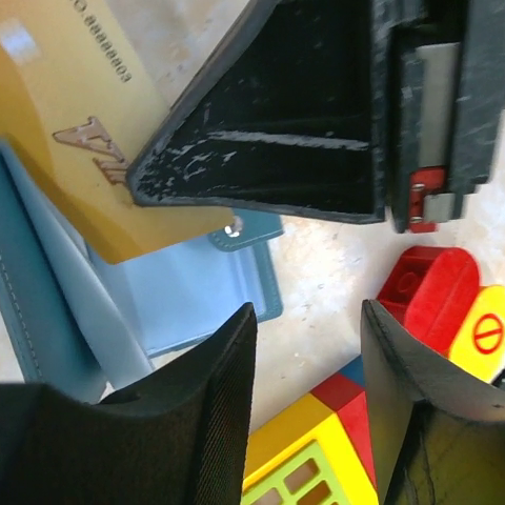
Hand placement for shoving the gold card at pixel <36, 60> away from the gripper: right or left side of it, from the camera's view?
Right
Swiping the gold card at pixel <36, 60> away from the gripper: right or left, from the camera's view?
Left
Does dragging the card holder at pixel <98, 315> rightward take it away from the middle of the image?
No
